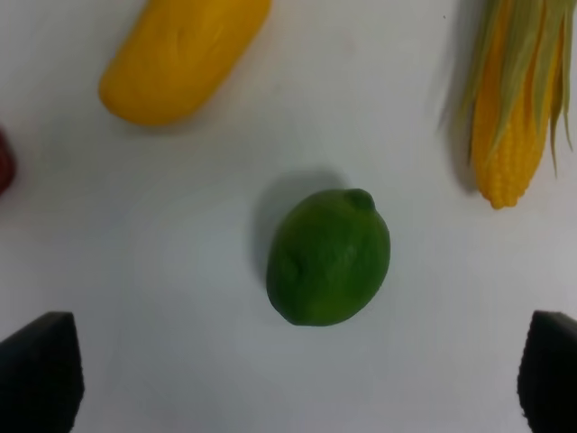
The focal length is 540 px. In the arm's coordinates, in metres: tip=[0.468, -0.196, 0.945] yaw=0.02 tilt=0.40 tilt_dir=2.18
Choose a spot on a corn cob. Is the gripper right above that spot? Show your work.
Corn cob: pixel (514, 109)
Spot straight below the gripper: (366, 263)
Error right in the picture ≈ 0.068 m
Error up in the picture ≈ 0.074 m
Picture right, in the arm's axes = (cos(yaw), sin(yaw)) = (cos(0.02), sin(0.02)) = (1.000, 0.020)
Picture up, in the arm's axes = (-sin(yaw), cos(yaw)) = (-0.020, 1.000)
Move = error right × picture right + error up × picture up = 0.068 × (1.000, 0.020) + 0.074 × (-0.020, 1.000) = (0.067, 0.075) m
Target = tip + move = (0.468, -0.196) + (0.067, 0.075) = (0.535, -0.121) m
Length of the move = √(0.067² + 0.075²) = 0.101 m
Lined up (within 0.02 m)? 0.101 ≥ 0.02, so no
